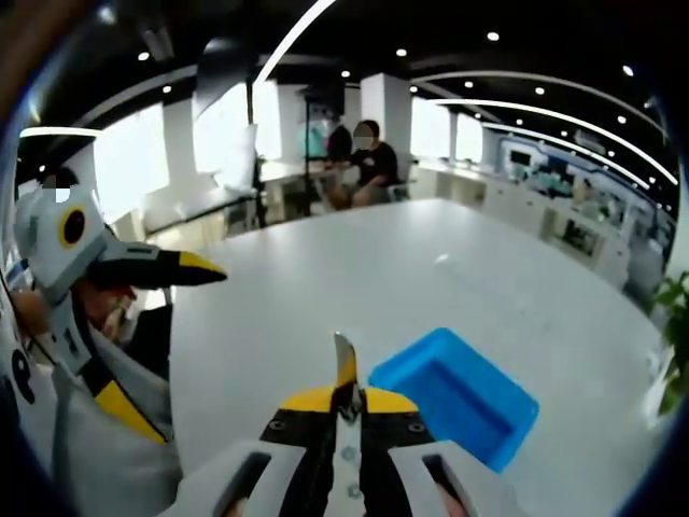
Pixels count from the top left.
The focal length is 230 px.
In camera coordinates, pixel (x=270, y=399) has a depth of 23.7 centimeters.
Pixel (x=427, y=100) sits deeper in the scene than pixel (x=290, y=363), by 325.3 centimeters.
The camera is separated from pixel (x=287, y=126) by 333.1 centimeters.
